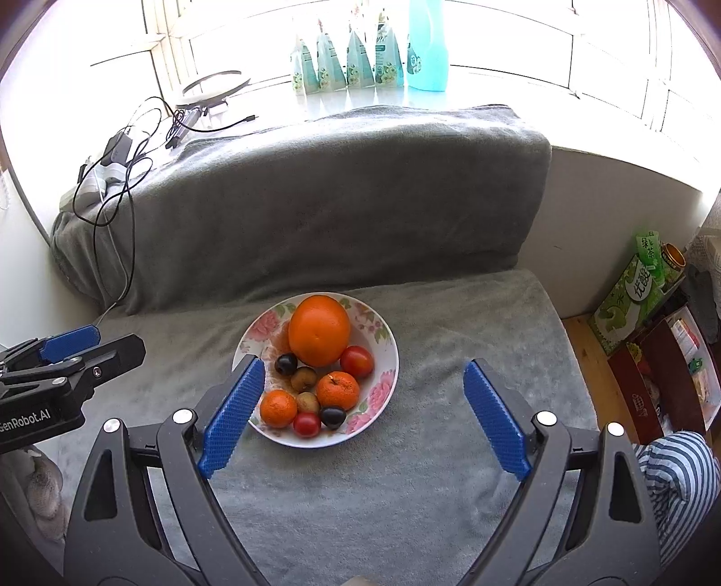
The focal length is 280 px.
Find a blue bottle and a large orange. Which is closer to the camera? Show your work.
Blue bottle: pixel (426, 64), depth ≈ 41.2 cm
Large orange: pixel (319, 330), depth ≈ 26.1 cm
Comparison: 26.1 < 41.2
Closer: large orange
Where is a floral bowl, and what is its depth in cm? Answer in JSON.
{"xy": [266, 336], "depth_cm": 31.1}
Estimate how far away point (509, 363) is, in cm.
27.6
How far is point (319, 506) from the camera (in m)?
0.197
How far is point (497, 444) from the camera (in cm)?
7.4
